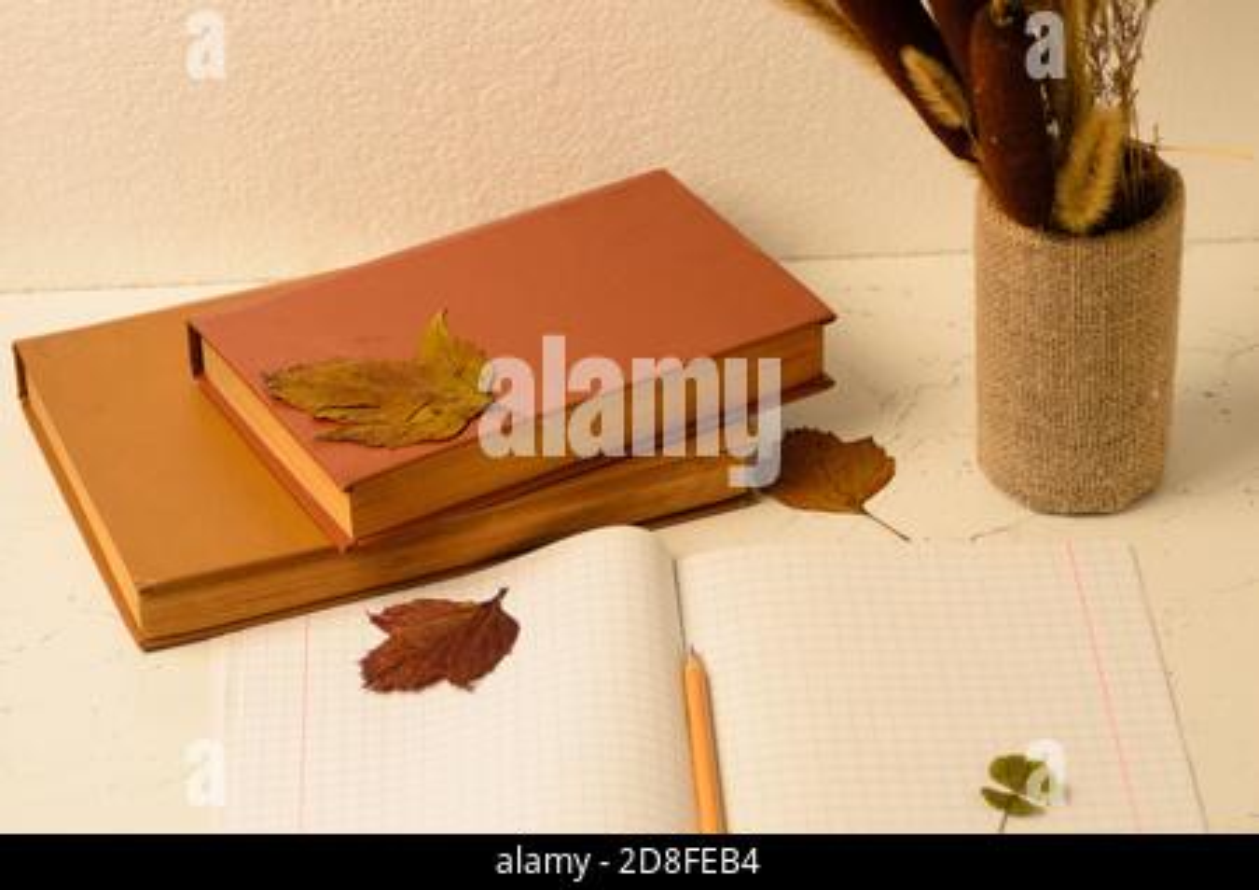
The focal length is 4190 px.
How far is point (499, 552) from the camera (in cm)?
161.5
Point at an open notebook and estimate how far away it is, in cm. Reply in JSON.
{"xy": [781, 681], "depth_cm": 152.6}
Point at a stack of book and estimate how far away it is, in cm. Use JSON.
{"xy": [423, 507], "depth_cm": 158.9}
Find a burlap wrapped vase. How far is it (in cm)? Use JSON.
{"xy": [1078, 356], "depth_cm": 159.1}
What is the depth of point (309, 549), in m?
1.580
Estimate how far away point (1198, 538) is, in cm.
162.0
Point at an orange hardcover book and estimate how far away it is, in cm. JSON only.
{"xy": [239, 513], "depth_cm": 160.0}
